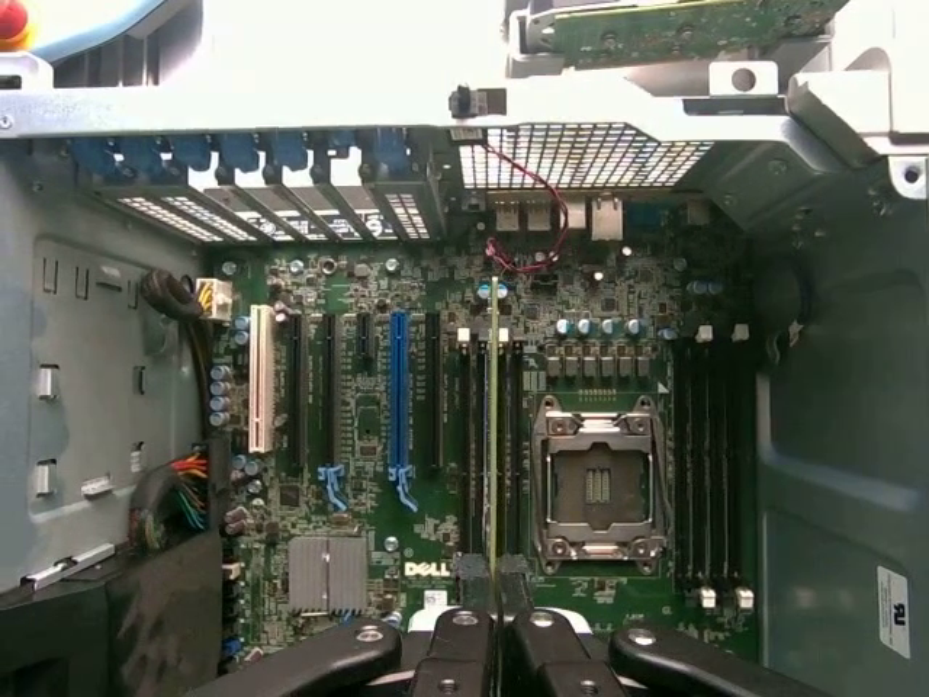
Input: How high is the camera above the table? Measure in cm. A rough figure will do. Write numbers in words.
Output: thirty-four centimetres
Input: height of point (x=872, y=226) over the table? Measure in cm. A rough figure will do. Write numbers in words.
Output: eleven centimetres
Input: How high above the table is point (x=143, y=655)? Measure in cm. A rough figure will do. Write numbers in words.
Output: nine centimetres
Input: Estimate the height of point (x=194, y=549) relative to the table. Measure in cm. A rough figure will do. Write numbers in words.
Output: five centimetres
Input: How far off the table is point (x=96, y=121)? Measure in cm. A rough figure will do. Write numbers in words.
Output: sixteen centimetres
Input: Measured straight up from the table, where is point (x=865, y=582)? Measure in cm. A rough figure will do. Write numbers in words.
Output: nine centimetres
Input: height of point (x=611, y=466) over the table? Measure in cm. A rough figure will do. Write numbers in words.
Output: zero centimetres
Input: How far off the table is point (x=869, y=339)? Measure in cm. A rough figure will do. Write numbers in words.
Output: ten centimetres
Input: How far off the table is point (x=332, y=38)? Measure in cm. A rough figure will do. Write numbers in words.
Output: zero centimetres
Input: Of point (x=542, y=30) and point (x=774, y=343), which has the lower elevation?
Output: point (x=774, y=343)
